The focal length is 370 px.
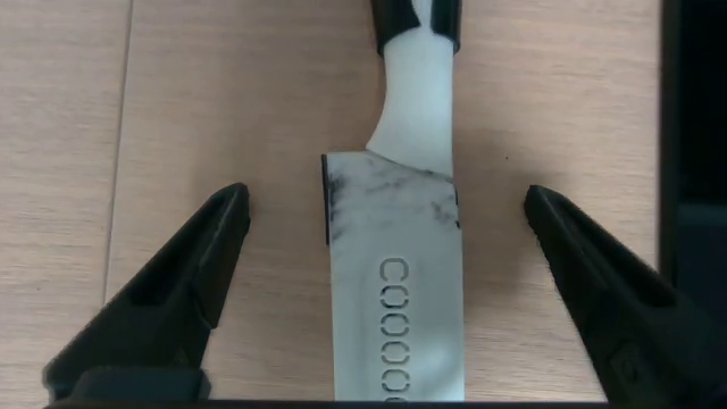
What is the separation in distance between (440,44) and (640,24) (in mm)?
94

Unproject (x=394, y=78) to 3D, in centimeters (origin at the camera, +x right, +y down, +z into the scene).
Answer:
(1.1, -4.3, 12.5)

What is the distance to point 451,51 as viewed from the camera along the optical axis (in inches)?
5.11

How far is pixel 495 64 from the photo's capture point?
0.485ft

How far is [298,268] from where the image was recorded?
140 millimetres

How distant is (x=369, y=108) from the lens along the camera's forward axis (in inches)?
5.61

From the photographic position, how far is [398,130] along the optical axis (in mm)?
121

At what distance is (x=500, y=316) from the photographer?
137 mm

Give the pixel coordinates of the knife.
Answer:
[395,261]

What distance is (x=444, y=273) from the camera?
0.379ft

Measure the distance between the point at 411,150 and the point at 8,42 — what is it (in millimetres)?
171

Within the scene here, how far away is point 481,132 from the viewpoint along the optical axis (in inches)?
5.61

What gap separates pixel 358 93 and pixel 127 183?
3.84 inches

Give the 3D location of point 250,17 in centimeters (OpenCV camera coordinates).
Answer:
(-4.6, -7.8, 15.2)

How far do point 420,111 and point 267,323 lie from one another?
0.095m
